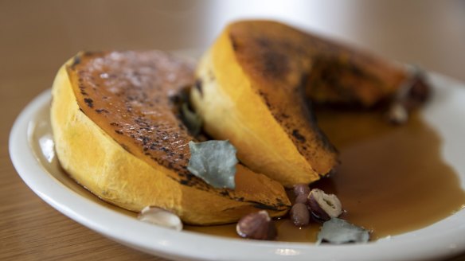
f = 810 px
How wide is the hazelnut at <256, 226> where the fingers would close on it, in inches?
It's about 0.5 in across.

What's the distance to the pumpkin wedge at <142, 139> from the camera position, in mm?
Roughly 296 mm from the viewpoint.

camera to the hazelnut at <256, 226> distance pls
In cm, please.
28.1 cm.

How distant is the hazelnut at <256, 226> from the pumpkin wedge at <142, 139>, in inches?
Best guess: 2.1 in.

